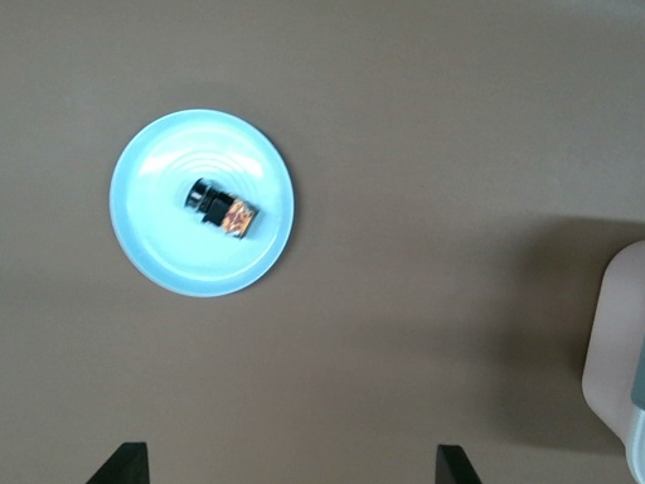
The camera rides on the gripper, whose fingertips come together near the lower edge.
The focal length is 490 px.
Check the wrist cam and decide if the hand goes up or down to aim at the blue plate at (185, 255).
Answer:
Up
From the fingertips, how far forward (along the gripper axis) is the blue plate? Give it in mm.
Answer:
354 millimeters
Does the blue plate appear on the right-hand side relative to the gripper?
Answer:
Nope
